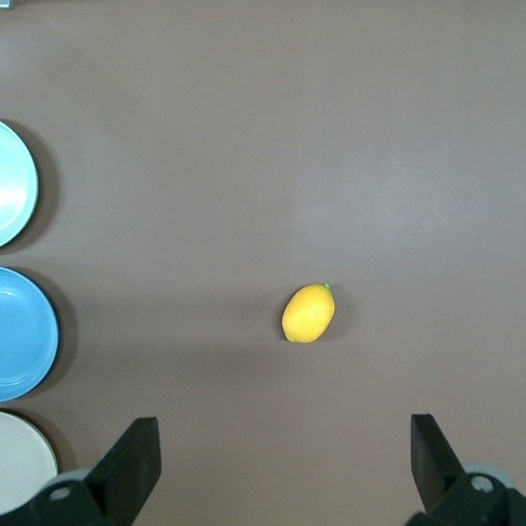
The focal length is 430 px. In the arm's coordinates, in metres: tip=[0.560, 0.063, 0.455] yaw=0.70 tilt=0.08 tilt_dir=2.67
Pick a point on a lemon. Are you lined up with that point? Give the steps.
Lemon: pixel (308, 313)
Where the gripper would land: (313, 298)
Offset right in the image ~ -0.008 m
Offset up in the image ~ -0.020 m
Image right, in the arm's axes = (cos(yaw), sin(yaw)) = (cos(0.70), sin(0.70)) = (0.765, 0.644)
Image up, in the arm's axes = (-sin(yaw), cos(yaw)) = (-0.644, 0.765)
Move = offset right * image right + offset up * image up = -0.008 * (0.765, 0.644) + (-0.020) * (-0.644, 0.765) = (0.007, -0.020) m
Target = tip + move = (0.560, 0.063) + (0.007, -0.020) = (0.567, 0.043) m
Length of the move = sqrt(0.007**2 + (-0.020)**2) = 0.021 m
Lined up (within 0.02 m)? 0.021 >= 0.02, so no
